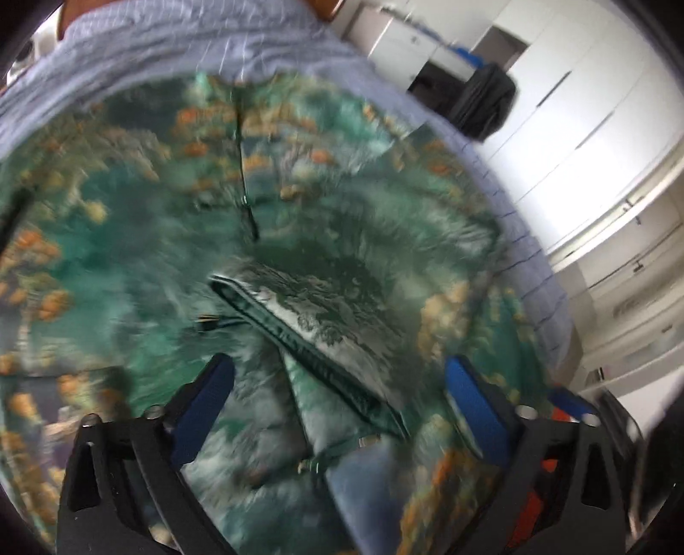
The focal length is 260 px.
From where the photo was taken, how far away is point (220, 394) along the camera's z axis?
90mm

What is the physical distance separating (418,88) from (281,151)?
223.4 cm

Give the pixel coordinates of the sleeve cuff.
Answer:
[312, 359]

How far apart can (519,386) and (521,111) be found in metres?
2.278

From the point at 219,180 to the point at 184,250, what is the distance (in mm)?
79

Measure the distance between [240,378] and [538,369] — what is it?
27.9 centimetres

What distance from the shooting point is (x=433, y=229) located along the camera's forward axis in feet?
0.729

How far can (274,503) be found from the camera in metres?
0.103

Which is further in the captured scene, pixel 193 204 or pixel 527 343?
pixel 527 343

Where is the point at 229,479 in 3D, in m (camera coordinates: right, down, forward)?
(-0.058, 0.103, 0.102)

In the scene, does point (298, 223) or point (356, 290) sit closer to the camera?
point (356, 290)

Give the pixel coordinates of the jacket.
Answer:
[170,238]

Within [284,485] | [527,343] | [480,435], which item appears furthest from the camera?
[527,343]

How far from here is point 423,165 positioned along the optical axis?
266mm

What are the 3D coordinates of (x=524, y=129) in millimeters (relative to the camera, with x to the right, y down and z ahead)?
(1454, -1213, 1412)

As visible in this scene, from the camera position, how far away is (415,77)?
4.400 feet

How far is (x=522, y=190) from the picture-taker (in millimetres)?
1592

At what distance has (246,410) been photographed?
0.405 feet

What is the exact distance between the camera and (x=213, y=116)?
0.745ft
